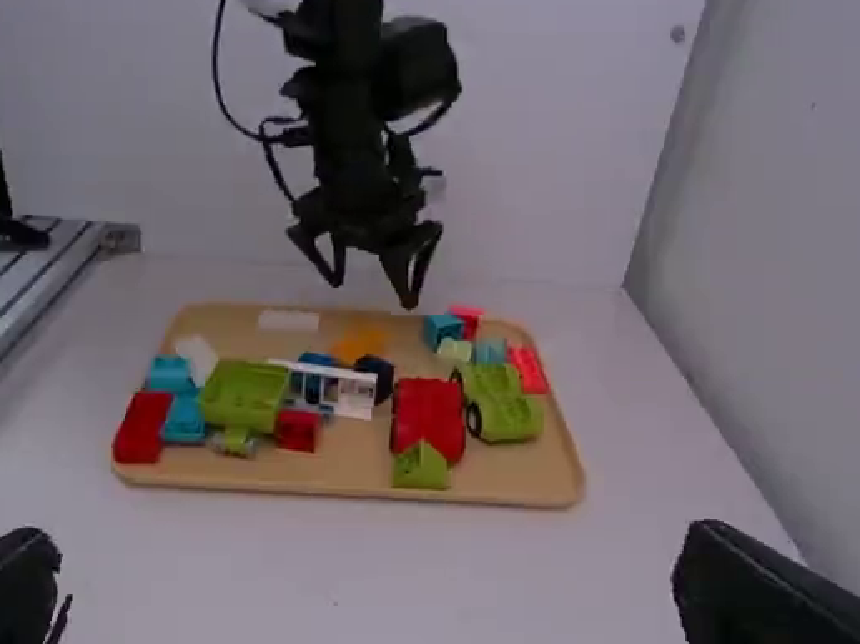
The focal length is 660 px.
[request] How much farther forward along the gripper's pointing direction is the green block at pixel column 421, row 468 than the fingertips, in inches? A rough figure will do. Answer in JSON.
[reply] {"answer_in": 13}
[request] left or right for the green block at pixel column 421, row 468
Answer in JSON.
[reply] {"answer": "right"}
